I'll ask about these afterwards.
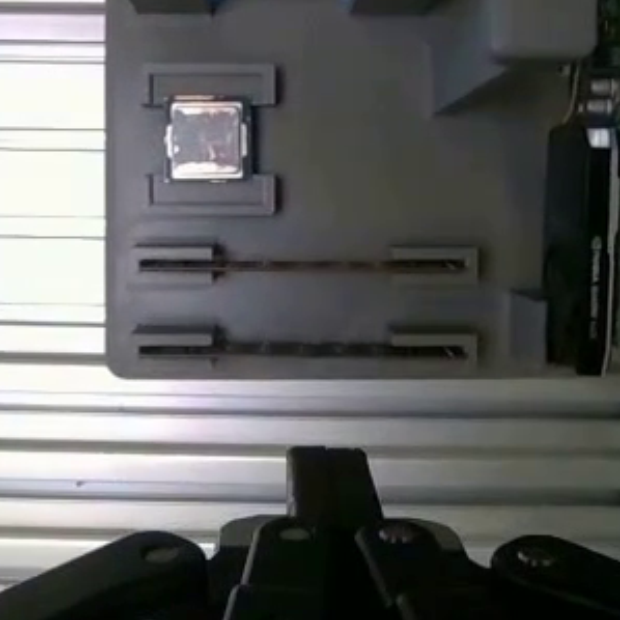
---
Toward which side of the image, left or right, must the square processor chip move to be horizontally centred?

Right.

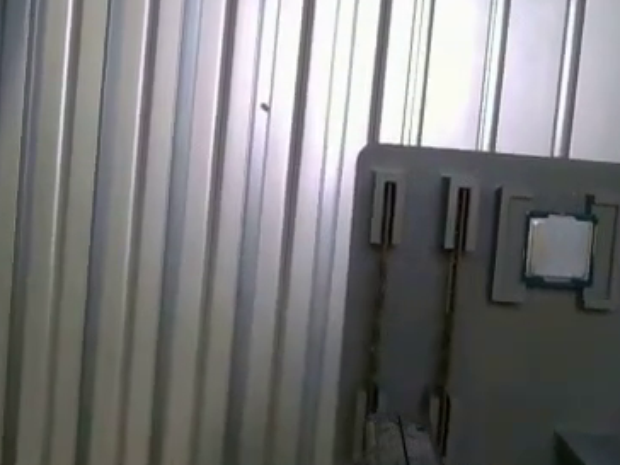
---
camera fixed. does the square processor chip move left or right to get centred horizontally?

Left.

